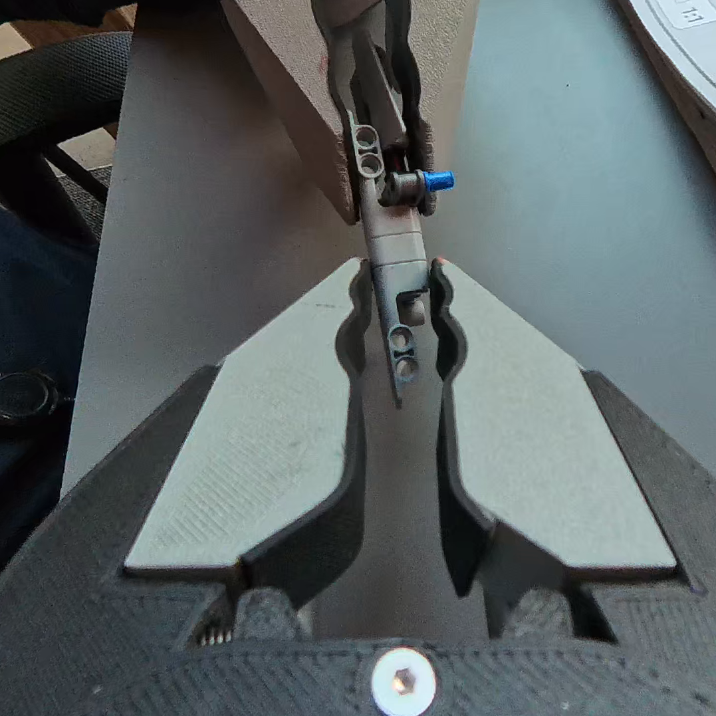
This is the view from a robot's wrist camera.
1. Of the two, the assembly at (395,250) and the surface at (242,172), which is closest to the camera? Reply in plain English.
Of the assembly at (395,250) and the surface at (242,172), the lower depth value goes to the assembly at (395,250).
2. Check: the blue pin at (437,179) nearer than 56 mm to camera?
Nope.
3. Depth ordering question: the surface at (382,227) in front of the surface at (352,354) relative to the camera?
Nope.
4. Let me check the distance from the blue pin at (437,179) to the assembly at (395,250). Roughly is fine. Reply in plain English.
From the blue pin at (437,179) to the assembly at (395,250) it is 22 mm.
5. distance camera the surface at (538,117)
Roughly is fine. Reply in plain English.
The distance between the lens and the surface at (538,117) is 189 mm.
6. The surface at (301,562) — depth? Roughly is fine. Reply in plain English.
The z-distance from the camera to the surface at (301,562) is 71 mm.
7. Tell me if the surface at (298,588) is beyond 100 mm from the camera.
Nope.
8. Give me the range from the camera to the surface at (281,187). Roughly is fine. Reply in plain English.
The distance from the camera to the surface at (281,187) is 208 mm.
